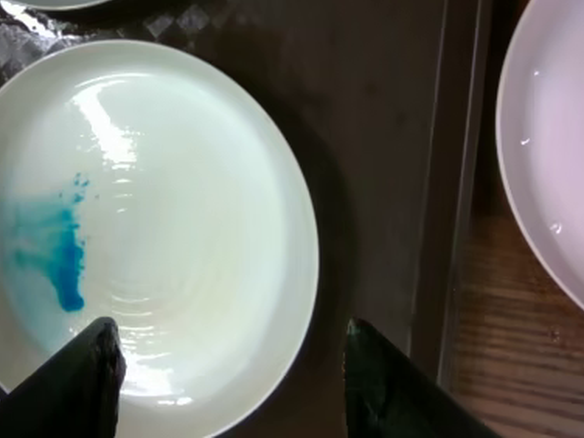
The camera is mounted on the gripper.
Operator: Poking the smeared plate at (134, 229) so it moves away from the image's vertical centre line: right or left side?
Robot: Right
Operator: If the camera had to dodge the smeared plate at (134, 229), which way should it dodge, right or left?
Robot: Right
